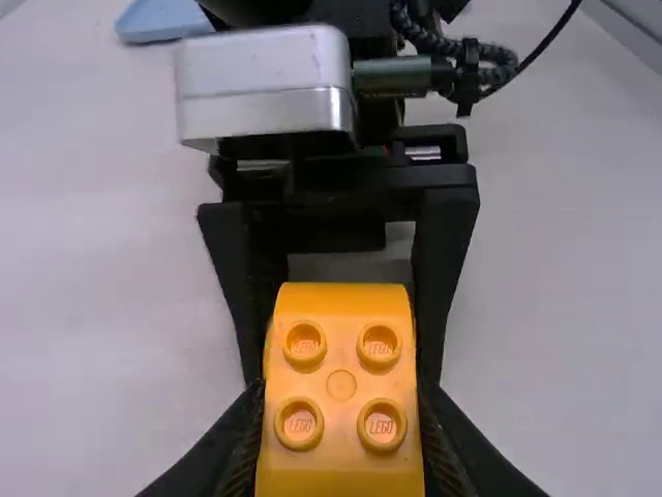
The yellow curved block at x=341, y=383: how far above or below the gripper axis, as the wrist camera sees it?
up by 1.1 centimetres
